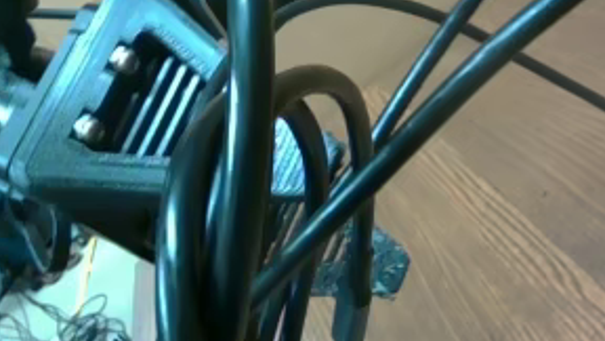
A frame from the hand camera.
**Could you estimate how much farther the spot at (593, 121) is from the camera than the spot at (402, 257)?**
around 36.9 cm

**what depth is the spot at (158, 57) at**
around 18.2 cm

**I need to know if the spot at (64, 165) is closer than 7 cm to the camera.**
no

